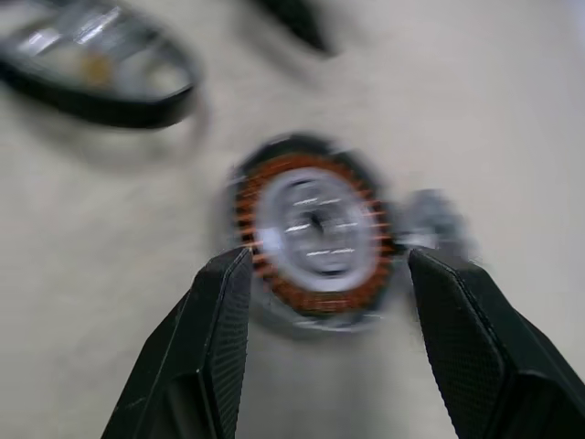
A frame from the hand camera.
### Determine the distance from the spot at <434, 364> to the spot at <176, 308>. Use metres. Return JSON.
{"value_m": 0.060}

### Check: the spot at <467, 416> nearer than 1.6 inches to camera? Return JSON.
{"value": false}

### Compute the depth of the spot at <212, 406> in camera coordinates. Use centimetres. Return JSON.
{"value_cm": 6.2}

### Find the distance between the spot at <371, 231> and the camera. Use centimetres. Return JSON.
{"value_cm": 16.6}

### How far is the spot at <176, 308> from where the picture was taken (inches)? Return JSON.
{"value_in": 2.8}

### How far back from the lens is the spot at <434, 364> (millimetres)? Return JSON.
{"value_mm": 84}

